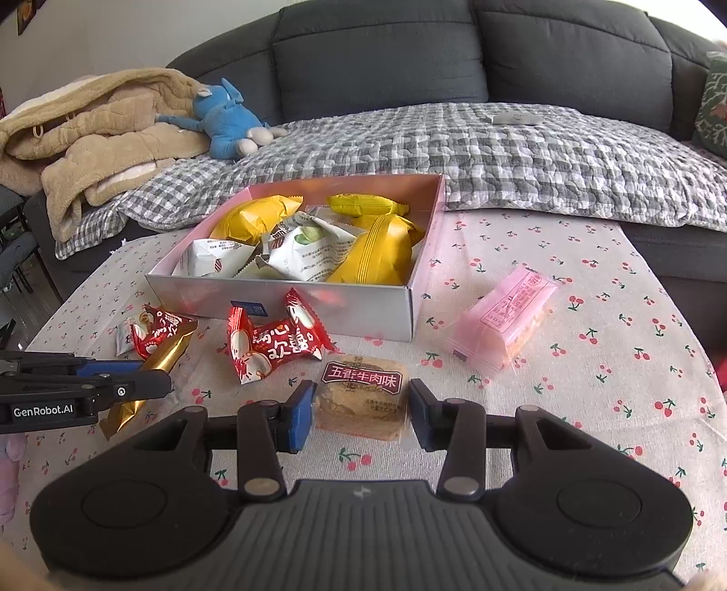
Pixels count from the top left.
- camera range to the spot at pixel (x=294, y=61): 735 mm
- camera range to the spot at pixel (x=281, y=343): 202 mm
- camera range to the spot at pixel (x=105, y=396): 132 mm
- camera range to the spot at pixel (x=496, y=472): 137 mm
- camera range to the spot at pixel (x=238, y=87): 802 mm
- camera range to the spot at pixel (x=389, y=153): 383 mm
